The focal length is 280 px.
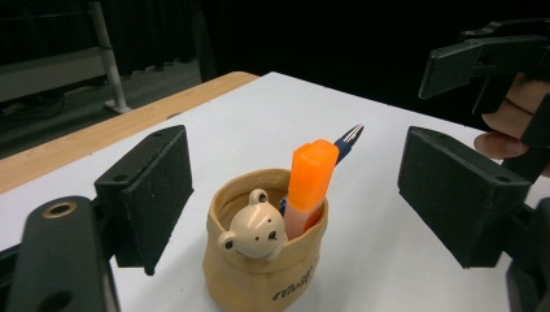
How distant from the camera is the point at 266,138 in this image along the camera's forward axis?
391 millimetres

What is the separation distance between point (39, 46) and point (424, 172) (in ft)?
7.12

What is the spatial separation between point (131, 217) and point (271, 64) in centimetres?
121.5

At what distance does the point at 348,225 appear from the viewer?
0.27 metres

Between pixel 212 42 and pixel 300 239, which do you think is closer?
pixel 300 239

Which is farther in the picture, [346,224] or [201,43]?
[201,43]

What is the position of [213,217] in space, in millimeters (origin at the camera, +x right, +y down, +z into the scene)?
(-36, 36, 167)

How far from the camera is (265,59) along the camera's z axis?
1231 mm

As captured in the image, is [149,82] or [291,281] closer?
[291,281]

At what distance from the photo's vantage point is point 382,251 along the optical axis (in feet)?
0.82

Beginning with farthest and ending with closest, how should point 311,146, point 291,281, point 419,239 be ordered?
point 419,239, point 291,281, point 311,146

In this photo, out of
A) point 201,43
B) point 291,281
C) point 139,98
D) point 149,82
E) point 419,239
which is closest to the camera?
point 291,281

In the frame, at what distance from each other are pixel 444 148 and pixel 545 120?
6.4 centimetres

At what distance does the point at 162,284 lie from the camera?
213 mm

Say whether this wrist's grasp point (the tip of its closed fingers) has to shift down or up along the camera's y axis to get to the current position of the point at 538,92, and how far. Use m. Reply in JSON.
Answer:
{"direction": "up", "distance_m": 0.035}

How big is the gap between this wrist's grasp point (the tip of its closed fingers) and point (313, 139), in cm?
29.1

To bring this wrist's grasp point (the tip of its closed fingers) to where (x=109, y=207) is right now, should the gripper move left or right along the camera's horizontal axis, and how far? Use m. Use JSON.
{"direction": "left", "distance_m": 0.048}

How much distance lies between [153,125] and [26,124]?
1643 mm

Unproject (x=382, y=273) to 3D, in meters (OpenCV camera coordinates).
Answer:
(0.089, 0.097, 0.232)

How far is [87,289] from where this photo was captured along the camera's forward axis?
0.05 m

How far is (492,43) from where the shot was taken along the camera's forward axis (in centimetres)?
15.5

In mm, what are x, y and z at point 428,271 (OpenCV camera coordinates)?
(130, 97, 237)

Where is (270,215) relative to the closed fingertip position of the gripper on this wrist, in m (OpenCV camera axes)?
(-0.007, 0.034, 0.033)

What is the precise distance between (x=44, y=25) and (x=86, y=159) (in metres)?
1.84

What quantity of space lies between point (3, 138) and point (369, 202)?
6.185 feet

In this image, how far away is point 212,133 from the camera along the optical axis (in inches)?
15.43

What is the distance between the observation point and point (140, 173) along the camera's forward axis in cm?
7.7
